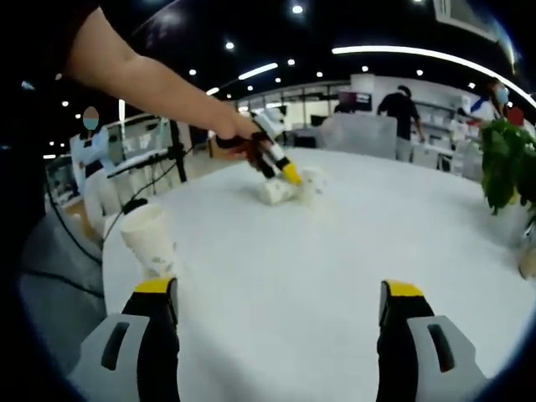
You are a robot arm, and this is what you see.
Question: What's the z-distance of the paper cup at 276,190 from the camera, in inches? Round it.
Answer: 15

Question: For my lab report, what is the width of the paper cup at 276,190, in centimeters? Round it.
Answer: 6

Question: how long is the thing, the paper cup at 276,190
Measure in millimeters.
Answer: 81

